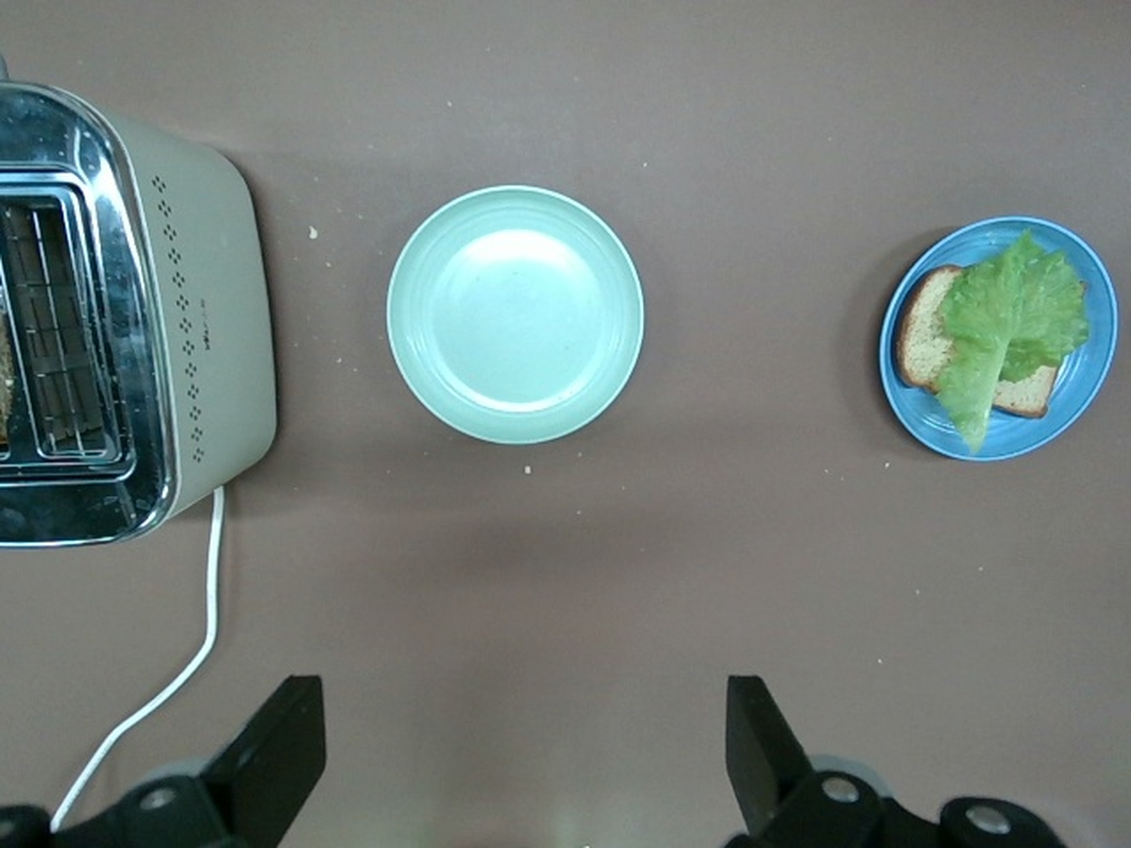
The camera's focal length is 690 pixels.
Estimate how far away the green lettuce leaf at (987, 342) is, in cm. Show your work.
True size ~ 13.7 cm
Opposite edges: (938, 393), (1067, 262)
Apparent size = sqrt((1067 - 938)**2 + (393 - 262)**2) = 184 px
Distance = focal length * true size / apparent size = 690 * 13.7 / 184 = 51.4 cm
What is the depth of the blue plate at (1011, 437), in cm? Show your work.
True size ~ 20.1 cm
Opposite edges: (908, 429), (1089, 248)
Apparent size = sqrt((1089 - 908)**2 + (429 - 248)**2) = 256 px
Distance = focal length * true size / apparent size = 690 * 20.1 / 256 = 54.2 cm
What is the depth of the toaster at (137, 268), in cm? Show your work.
True size ~ 23.4 cm
Opposite edges: (137, 122), (137, 536)
Apparent size = 536 - 122 = 414 px
Distance = focal length * true size / apparent size = 690 * 23.4 / 414 = 39.0 cm
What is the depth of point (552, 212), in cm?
52.1
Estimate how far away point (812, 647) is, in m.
0.634
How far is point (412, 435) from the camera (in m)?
0.570
